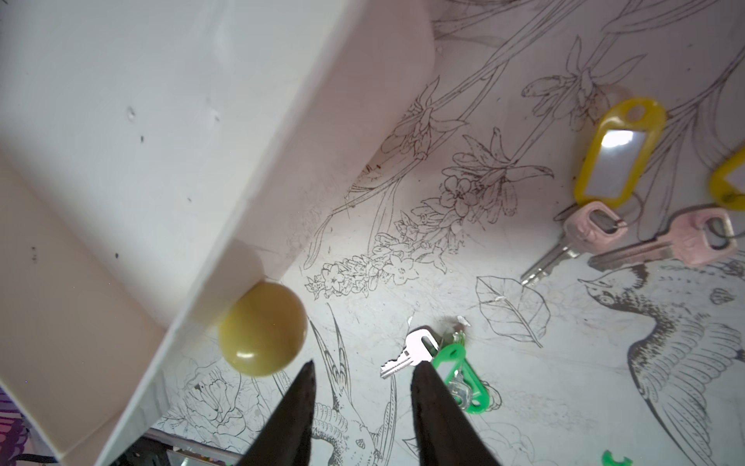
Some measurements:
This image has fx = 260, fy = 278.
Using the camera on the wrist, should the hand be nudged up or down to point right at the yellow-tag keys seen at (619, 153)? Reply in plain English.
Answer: Seen from the hand camera, aiming at the yellow-tag keys seen at (619, 153) calls for a shift up.
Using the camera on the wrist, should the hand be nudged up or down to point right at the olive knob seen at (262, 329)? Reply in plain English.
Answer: Seen from the hand camera, aiming at the olive knob seen at (262, 329) calls for a shift up.
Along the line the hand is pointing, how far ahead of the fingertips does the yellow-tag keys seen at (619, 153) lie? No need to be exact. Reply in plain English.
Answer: The approach depth from the fingertips to the yellow-tag keys seen at (619, 153) is about 57 mm.
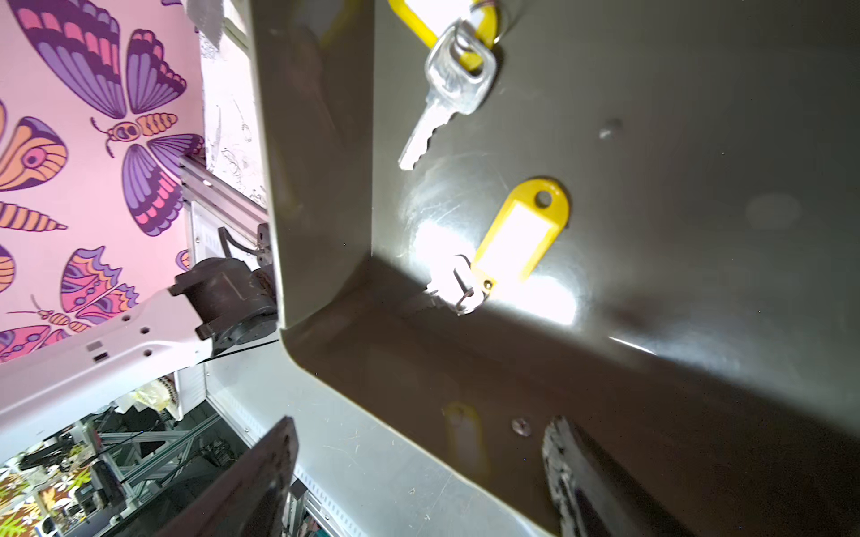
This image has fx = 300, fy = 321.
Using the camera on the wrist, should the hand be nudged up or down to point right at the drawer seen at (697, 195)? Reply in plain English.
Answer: Seen from the hand camera, aiming at the drawer seen at (697, 195) calls for a shift up.
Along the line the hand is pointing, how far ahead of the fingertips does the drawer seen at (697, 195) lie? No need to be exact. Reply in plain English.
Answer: The approach depth from the fingertips to the drawer seen at (697, 195) is about 26 mm.
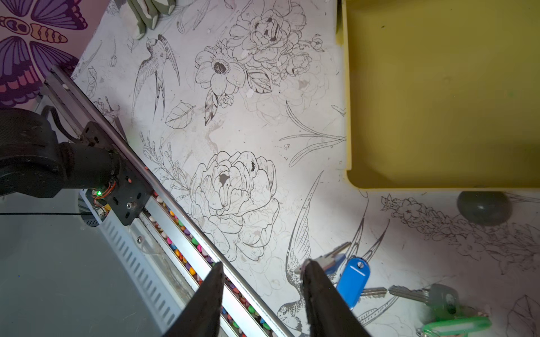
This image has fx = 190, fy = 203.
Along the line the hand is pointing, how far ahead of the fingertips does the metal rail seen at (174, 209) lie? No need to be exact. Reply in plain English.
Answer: The approach depth from the fingertips to the metal rail seen at (174, 209) is about 160 mm.
